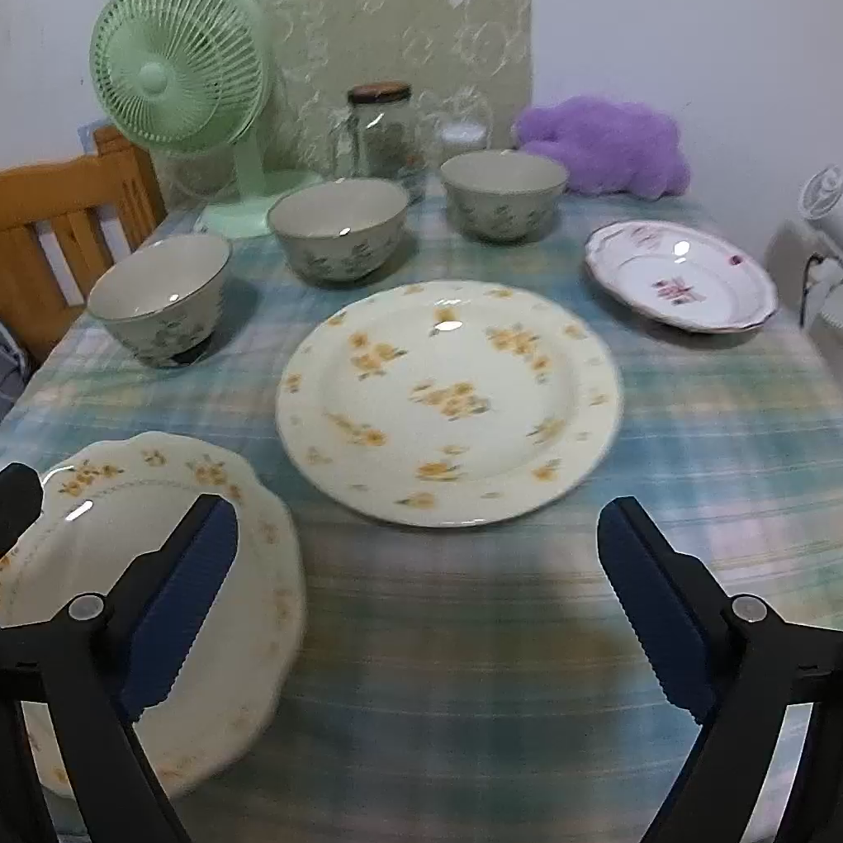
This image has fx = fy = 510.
greater camera distance (the round yellow-flowered plate seen at x=448, y=402, the small pink-flowered plate seen at x=679, y=286) = the small pink-flowered plate
greater camera distance (the green fan, the plaid tablecloth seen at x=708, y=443) = the green fan
the round yellow-flowered plate seen at x=448, y=402 width across = 206 millimetres
